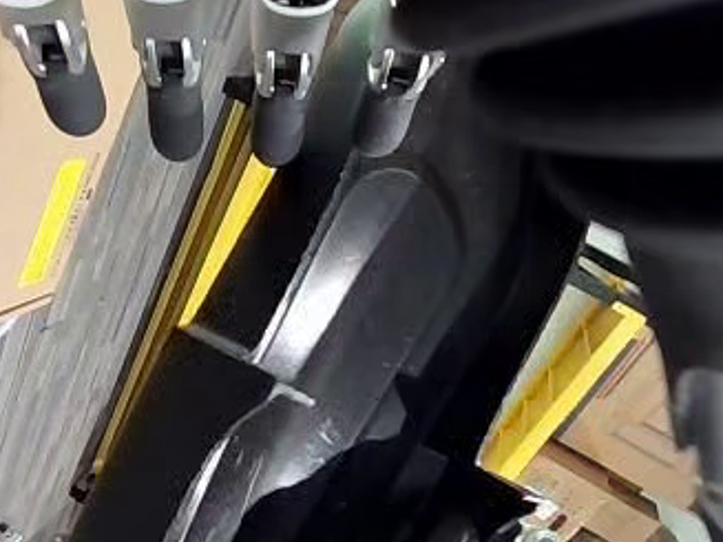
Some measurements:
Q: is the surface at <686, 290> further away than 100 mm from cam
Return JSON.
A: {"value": false}
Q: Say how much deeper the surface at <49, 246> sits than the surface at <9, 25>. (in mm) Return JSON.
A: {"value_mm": 394}
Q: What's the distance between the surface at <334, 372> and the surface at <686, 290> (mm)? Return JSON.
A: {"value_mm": 159}
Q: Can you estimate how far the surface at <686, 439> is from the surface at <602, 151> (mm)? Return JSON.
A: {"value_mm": 42}
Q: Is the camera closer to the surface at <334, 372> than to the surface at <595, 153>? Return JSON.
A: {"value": false}
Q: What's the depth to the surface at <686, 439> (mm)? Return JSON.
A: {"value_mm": 90}
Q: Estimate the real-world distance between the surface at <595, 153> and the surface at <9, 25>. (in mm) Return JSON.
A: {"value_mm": 87}
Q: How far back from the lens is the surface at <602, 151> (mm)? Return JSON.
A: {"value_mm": 68}
